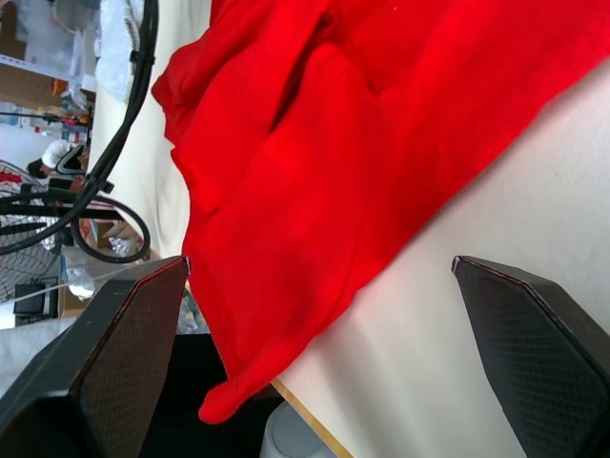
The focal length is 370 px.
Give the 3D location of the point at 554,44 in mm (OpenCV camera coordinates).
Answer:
(58, -42, 86)

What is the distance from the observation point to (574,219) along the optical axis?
8.8 centimetres

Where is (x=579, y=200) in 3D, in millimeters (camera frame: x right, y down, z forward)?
(65, -6, 87)

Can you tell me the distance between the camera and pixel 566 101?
0.09 m

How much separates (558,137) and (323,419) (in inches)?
5.19

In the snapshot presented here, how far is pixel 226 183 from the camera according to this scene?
0.20 m

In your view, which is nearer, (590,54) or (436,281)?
(590,54)

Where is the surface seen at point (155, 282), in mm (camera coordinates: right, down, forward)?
(-32, 12, 80)

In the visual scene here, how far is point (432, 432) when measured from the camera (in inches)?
4.47

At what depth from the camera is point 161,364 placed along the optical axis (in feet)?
0.28

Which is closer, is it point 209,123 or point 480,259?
point 480,259

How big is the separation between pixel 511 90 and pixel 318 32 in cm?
8.2

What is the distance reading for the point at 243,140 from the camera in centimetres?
19.1

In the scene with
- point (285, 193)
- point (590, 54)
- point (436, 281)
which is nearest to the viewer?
point (590, 54)

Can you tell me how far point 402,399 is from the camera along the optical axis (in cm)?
12.4

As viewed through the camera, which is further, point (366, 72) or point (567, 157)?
point (366, 72)

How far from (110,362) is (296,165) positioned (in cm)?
11.5

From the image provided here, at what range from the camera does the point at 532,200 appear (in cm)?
9.5

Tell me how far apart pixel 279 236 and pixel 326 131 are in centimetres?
5.0

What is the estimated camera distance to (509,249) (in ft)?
0.33

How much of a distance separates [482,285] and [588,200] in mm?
31

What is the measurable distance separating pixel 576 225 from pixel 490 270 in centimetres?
2.5

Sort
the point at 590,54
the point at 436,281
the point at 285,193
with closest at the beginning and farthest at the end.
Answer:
the point at 590,54 → the point at 436,281 → the point at 285,193
